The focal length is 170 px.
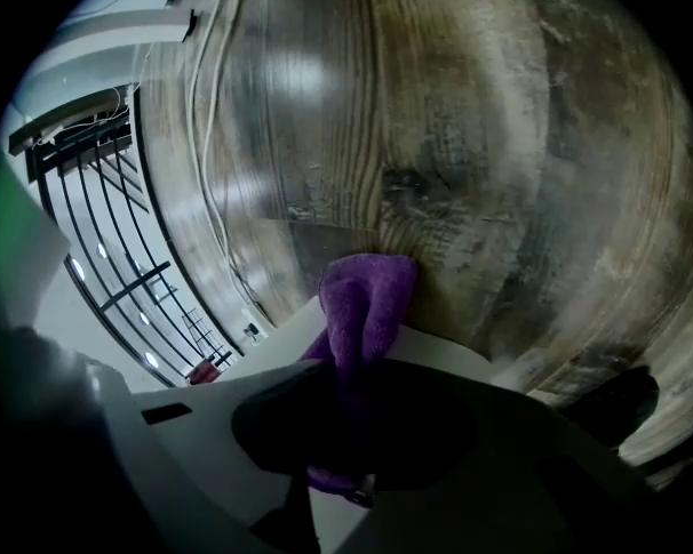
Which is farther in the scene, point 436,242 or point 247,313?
point 247,313

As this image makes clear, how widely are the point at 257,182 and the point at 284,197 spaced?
4.7 centimetres

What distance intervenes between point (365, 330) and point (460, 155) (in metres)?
0.117

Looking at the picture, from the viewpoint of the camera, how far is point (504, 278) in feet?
0.294

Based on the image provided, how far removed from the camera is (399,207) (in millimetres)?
108

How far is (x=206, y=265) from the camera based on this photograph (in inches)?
22.57

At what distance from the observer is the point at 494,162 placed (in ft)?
0.208

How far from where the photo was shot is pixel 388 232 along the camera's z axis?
123 mm

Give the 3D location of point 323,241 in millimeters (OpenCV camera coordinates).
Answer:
(-23, -34, 165)

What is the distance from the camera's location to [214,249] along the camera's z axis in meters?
0.399

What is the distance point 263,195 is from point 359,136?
0.436ft

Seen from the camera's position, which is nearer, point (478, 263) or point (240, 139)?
point (478, 263)

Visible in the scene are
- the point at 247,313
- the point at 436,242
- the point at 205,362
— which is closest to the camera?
the point at 436,242

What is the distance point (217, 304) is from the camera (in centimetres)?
92.7

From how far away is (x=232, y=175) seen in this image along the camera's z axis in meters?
0.192

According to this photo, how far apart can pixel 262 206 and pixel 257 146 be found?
0.067m

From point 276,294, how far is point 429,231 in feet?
0.881

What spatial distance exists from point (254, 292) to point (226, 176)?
0.806ft

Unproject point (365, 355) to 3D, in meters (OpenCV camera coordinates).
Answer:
(0.011, 0.049, 0.101)

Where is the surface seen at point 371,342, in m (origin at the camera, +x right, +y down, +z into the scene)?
(0.015, 0.040, 0.103)

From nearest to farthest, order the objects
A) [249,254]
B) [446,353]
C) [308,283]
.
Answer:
[446,353] < [308,283] < [249,254]

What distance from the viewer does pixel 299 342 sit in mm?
160

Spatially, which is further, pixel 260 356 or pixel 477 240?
pixel 260 356
